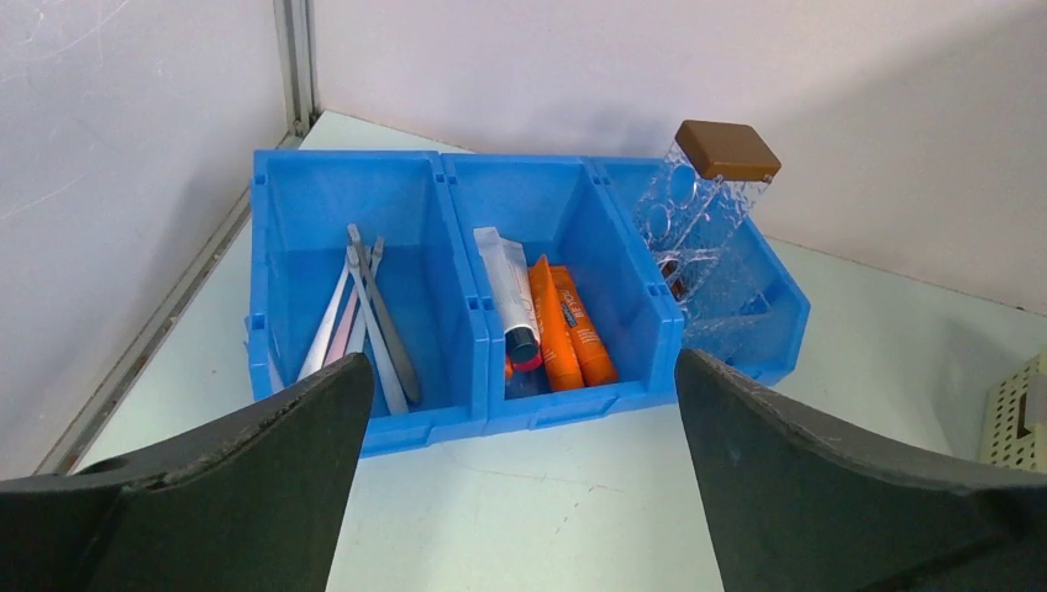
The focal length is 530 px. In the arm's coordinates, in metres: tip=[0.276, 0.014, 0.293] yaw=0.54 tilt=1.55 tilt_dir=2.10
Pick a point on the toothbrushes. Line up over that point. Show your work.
Toothbrushes: pixel (371, 315)
Going straight down, the gripper lands at: (432, 582)
Error right in the image: about -0.078 m
Error up in the image: about 0.206 m
Image right, in the arm's axes = (cos(yaw), sin(yaw)) = (cos(0.54), sin(0.54)) = (0.858, 0.514)
Image up, in the arm's axes = (-sin(yaw), cos(yaw)) = (-0.514, 0.858)
Move = error right * image right + error up * image up = -0.078 * (0.858, 0.514) + 0.206 * (-0.514, 0.858) = (-0.173, 0.137) m
Goal = tip + move = (0.276, 0.014) + (-0.173, 0.137) = (0.103, 0.151) m
Length of the move = sqrt((-0.173)^2 + 0.137^2) = 0.221 m
Already lined up (within 0.02 m)? 0.221 >= 0.02, so no
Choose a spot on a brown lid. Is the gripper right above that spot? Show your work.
Brown lid: pixel (729, 151)
Going straight down, the gripper lands at: (432, 582)
Error right in the image: about 0.200 m
Error up in the image: about 0.296 m
Image right, in the arm's axes = (cos(yaw), sin(yaw)) = (cos(0.54), sin(0.54)) = (0.858, 0.514)
Image up, in the arm's axes = (-sin(yaw), cos(yaw)) = (-0.514, 0.858)
Move = error right * image right + error up * image up = 0.200 * (0.858, 0.514) + 0.296 * (-0.514, 0.858) = (0.019, 0.357) m
Goal = tip + move = (0.276, 0.014) + (0.019, 0.357) = (0.295, 0.371) m
Length of the move = sqrt(0.019^2 + 0.357^2) = 0.358 m
Lined up (within 0.02 m)? 0.358 >= 0.02, so no
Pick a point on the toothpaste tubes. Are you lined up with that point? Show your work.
Toothpaste tubes: pixel (573, 326)
Going straight down, the gripper lands at: (432, 582)
Error right in the image: about 0.108 m
Error up in the image: about 0.219 m
Image right, in the arm's axes = (cos(yaw), sin(yaw)) = (cos(0.54), sin(0.54)) = (0.858, 0.514)
Image up, in the arm's axes = (-sin(yaw), cos(yaw)) = (-0.514, 0.858)
Move = error right * image right + error up * image up = 0.108 * (0.858, 0.514) + 0.219 * (-0.514, 0.858) = (-0.020, 0.243) m
Goal = tip + move = (0.276, 0.014) + (-0.020, 0.243) = (0.256, 0.257) m
Length of the move = sqrt((-0.020)^2 + 0.243^2) = 0.244 m
Lined up (within 0.02 m)? 0.244 >= 0.02, so no
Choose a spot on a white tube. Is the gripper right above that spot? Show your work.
White tube: pixel (504, 278)
Going straight down, the gripper lands at: (432, 582)
Error right in the image: about 0.036 m
Error up in the image: about 0.244 m
Image right, in the arm's axes = (cos(yaw), sin(yaw)) = (cos(0.54), sin(0.54)) = (0.858, 0.514)
Image up, in the arm's axes = (-sin(yaw), cos(yaw)) = (-0.514, 0.858)
Move = error right * image right + error up * image up = 0.036 * (0.858, 0.514) + 0.244 * (-0.514, 0.858) = (-0.095, 0.228) m
Goal = tip + move = (0.276, 0.014) + (-0.095, 0.228) = (0.181, 0.242) m
Length of the move = sqrt((-0.095)^2 + 0.228^2) = 0.247 m
Lined up (within 0.02 m)? 0.247 >= 0.02, so no
